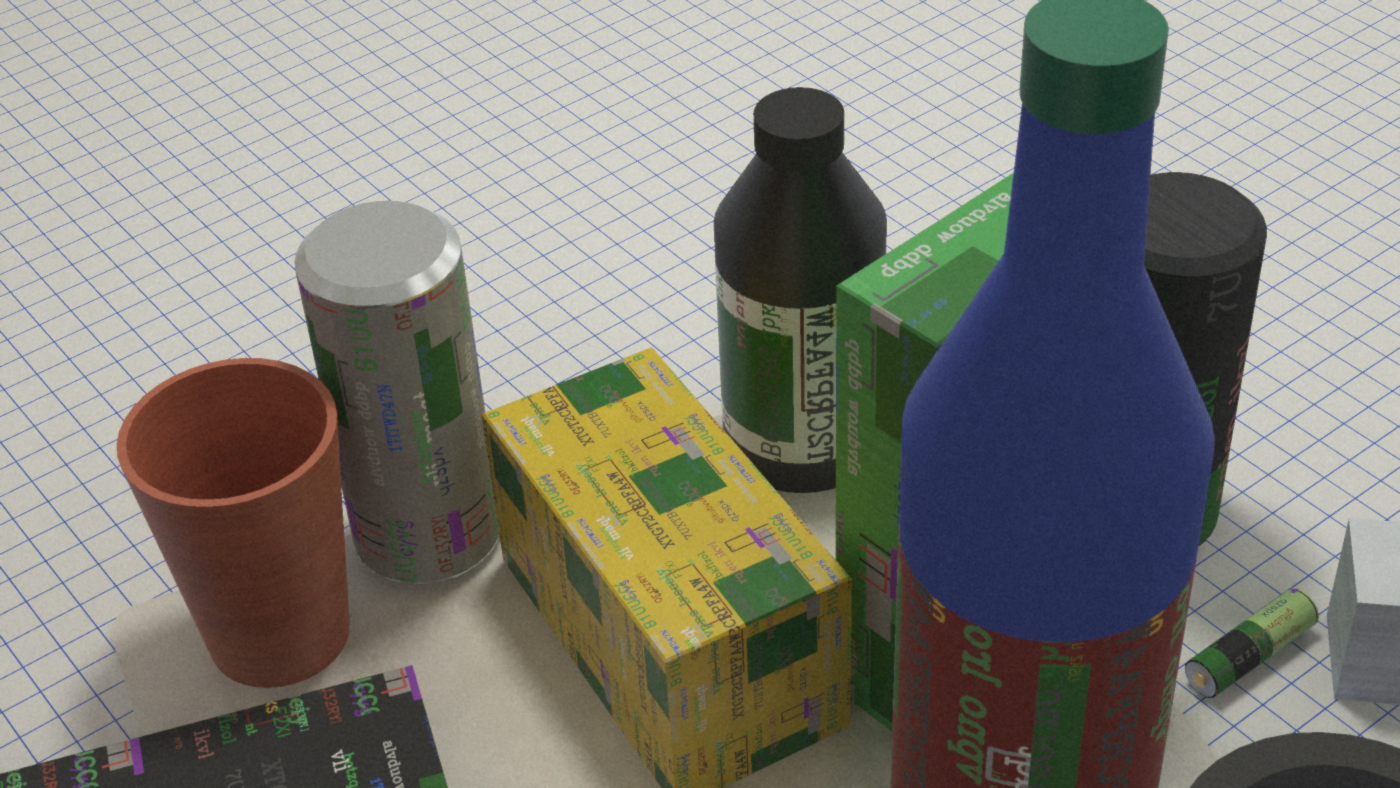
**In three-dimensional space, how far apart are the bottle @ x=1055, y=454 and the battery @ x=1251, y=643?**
~9.4 inches.

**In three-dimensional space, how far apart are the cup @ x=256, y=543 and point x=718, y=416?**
~8.3 inches.

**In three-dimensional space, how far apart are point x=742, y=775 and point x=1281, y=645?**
~7.3 inches.

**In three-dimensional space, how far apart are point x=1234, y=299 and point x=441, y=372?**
~10.0 inches.

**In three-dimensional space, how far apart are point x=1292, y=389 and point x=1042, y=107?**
~15.5 inches.

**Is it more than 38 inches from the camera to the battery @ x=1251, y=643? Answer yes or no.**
No.

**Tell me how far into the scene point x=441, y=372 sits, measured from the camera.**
~27.0 inches.

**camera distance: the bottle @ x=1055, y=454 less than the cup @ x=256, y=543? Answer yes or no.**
Yes.

